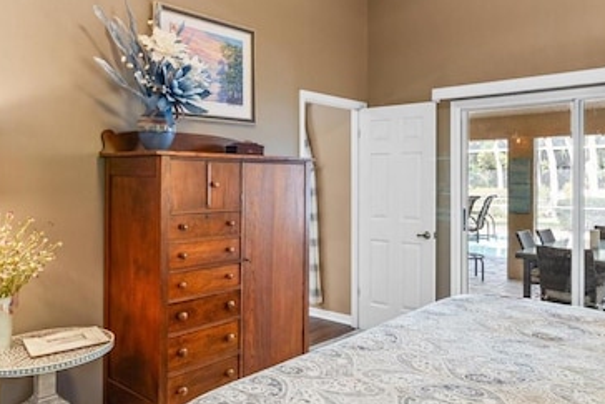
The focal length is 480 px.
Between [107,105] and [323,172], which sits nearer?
[107,105]

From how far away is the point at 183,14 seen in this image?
315 centimetres

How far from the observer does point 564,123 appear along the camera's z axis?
11.4 ft

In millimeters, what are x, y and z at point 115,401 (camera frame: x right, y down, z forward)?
(-1012, 1099, 2840)

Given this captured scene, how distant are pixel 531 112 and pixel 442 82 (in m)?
0.79

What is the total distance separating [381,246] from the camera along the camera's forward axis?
4.49 meters

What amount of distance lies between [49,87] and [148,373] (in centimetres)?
155

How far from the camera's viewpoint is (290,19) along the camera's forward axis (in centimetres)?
386

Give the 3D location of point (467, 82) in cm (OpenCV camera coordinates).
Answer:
(140, -101, 389)

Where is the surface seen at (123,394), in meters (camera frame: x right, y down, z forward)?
(-0.94, 1.04, 2.77)

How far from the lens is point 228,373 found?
2.81 m

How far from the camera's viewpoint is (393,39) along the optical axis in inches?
172

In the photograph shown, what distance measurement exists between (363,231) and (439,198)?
84 centimetres

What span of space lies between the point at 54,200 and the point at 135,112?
0.67m

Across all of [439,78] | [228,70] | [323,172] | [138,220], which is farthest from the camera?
[323,172]

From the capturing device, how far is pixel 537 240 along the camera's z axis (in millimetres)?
3674

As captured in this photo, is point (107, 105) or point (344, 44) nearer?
point (107, 105)

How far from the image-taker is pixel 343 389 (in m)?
1.37

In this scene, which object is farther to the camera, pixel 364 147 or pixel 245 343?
pixel 364 147

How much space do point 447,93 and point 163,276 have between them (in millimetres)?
2737

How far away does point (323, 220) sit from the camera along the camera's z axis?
505 centimetres

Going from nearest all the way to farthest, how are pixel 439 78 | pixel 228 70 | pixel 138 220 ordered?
pixel 138 220
pixel 228 70
pixel 439 78

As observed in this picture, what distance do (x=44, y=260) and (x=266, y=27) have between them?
221 cm
